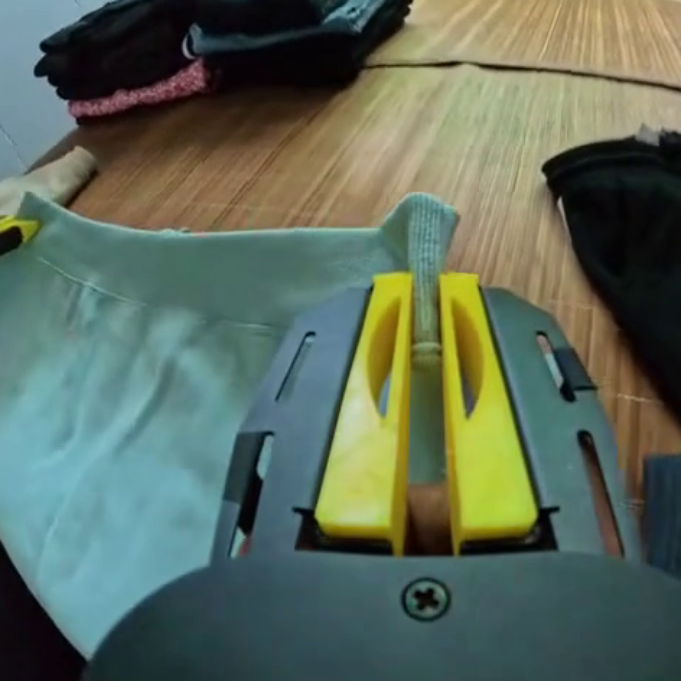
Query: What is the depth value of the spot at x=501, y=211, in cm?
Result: 28.3 cm or so.
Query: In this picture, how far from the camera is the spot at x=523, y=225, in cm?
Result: Somewhere near 27.0 cm.
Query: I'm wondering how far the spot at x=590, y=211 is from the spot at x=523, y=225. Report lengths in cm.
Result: approx 5.3 cm
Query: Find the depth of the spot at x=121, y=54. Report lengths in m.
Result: 0.565 m, roughly.
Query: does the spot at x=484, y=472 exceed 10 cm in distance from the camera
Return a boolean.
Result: false
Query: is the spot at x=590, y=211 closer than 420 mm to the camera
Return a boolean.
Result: true
